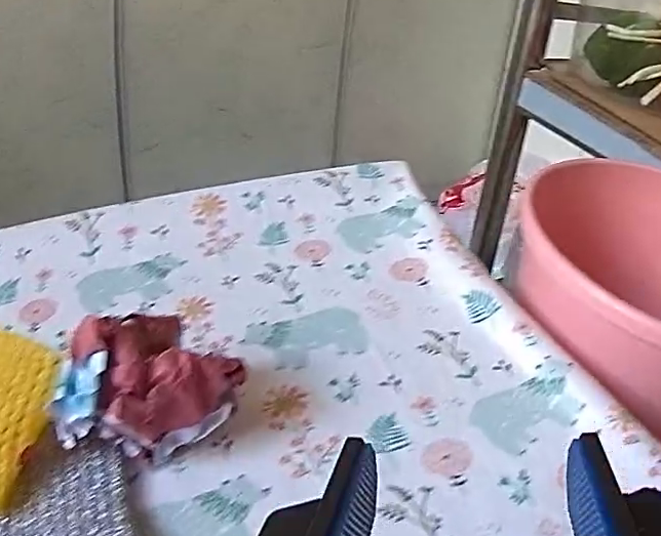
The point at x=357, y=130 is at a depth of 1186 mm.
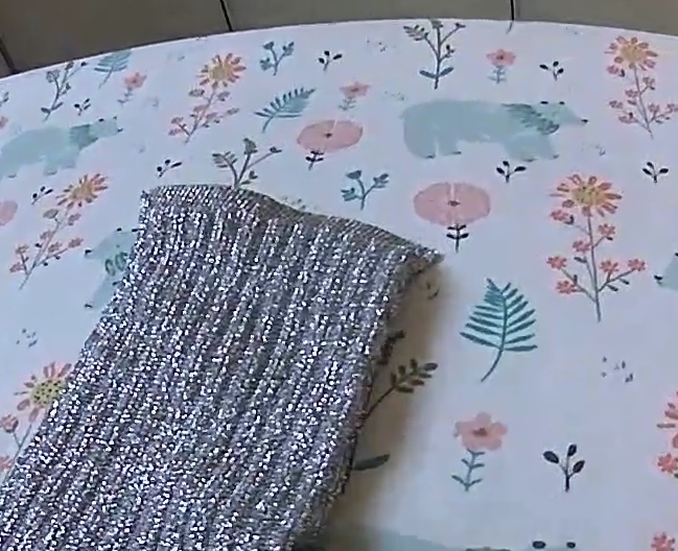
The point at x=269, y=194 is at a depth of 213 mm.
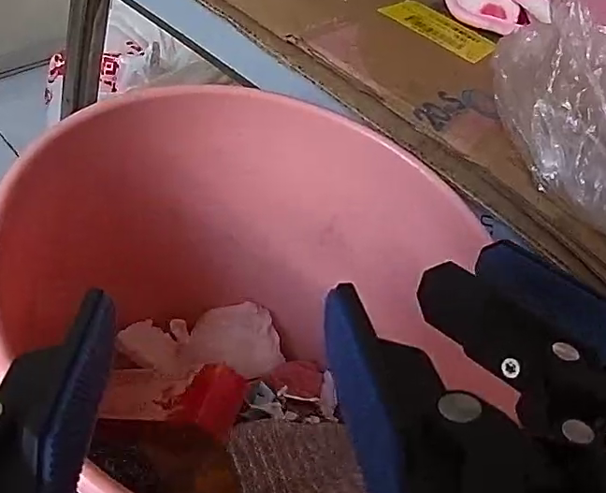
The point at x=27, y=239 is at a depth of 204 mm.
